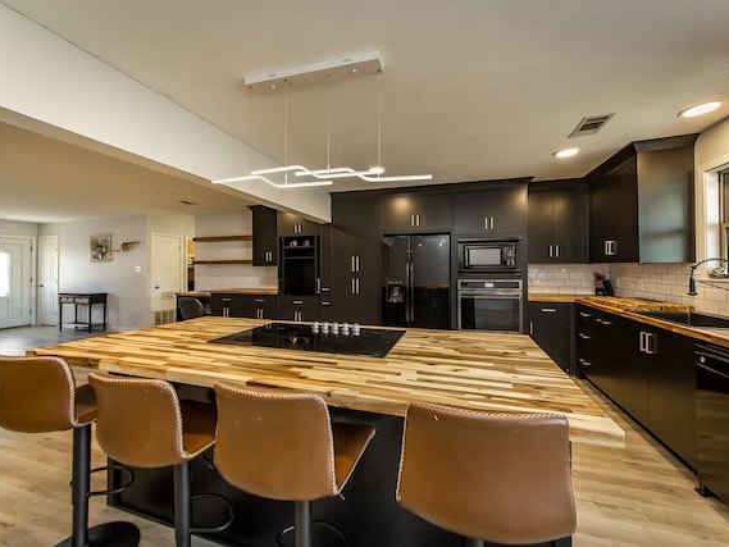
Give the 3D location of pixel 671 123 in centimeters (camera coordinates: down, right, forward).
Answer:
(-114, 233, 251)

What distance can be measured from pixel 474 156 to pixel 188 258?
6.61 meters

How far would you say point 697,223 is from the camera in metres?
2.66

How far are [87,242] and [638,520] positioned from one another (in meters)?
9.40

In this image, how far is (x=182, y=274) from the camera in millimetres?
7237

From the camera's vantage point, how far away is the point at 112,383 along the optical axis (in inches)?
47.3

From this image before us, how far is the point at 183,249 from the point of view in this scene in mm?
7283

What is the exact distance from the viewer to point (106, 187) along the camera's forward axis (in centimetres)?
438

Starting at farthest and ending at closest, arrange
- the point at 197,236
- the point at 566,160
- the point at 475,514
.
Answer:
the point at 197,236, the point at 566,160, the point at 475,514

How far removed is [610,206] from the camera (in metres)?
3.43

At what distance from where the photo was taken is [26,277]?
24.5 ft

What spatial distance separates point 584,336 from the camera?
3.59 meters

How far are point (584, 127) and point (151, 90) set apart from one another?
3047mm

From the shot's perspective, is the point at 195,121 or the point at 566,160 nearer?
the point at 195,121

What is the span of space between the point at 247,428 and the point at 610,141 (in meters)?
3.49

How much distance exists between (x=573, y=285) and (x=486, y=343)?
322cm

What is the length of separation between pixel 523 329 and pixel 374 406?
3.36 metres

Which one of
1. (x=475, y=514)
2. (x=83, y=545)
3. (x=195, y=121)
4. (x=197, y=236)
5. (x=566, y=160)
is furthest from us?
(x=197, y=236)

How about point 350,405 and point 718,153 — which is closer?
point 350,405

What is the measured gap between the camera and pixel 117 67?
5.88ft

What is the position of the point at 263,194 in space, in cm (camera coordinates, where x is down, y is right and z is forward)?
(-73, -93, 305)

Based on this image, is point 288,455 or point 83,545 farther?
point 83,545

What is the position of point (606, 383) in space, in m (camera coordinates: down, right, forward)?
(1.04, 2.29, 3.13)
